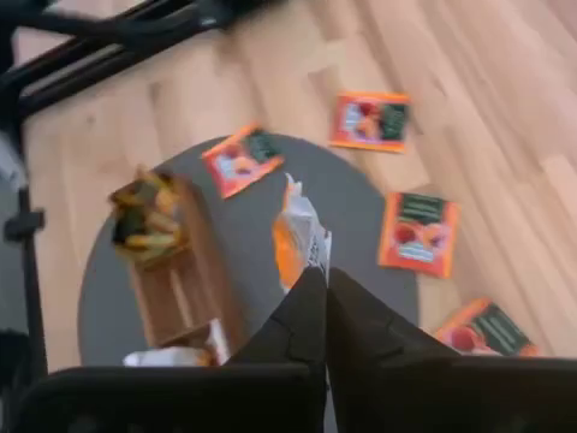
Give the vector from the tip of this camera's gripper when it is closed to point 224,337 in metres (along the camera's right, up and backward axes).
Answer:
(-0.067, -0.088, -0.235)

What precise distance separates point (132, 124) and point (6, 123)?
0.649 ft

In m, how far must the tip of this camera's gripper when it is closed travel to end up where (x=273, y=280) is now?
0.295

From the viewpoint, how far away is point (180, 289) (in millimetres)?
413

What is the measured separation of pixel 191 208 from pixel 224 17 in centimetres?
25.4

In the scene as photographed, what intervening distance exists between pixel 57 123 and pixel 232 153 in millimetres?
278

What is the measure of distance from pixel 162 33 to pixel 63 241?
293mm

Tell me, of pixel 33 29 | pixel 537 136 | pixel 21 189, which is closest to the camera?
pixel 537 136

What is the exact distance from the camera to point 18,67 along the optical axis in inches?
21.69

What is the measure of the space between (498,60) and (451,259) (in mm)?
217

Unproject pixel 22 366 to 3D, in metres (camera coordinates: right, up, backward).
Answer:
(-0.300, -0.169, -0.429)

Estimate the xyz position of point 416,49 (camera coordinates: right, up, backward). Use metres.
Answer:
(0.142, 0.184, -0.431)

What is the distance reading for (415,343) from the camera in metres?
0.064

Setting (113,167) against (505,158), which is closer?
(505,158)

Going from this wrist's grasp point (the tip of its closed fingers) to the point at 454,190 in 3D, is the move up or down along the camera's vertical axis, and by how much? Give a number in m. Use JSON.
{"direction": "up", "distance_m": 0.044}

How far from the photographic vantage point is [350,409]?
0.076 meters

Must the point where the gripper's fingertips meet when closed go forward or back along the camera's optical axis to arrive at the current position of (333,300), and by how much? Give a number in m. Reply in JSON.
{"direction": "back", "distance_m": 0.025}

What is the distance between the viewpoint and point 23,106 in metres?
0.539

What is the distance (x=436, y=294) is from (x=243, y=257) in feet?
0.639

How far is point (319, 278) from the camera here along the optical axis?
96mm

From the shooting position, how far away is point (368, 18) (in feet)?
1.499

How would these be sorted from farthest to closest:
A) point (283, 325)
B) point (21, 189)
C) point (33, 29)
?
point (21, 189)
point (33, 29)
point (283, 325)

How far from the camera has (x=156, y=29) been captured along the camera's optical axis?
49.4 cm

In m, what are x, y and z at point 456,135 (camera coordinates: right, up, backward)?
(0.170, 0.082, -0.395)

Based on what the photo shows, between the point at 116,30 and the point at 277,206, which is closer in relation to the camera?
the point at 277,206

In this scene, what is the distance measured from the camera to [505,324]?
13.21 inches

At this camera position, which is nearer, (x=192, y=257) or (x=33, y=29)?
(x=192, y=257)
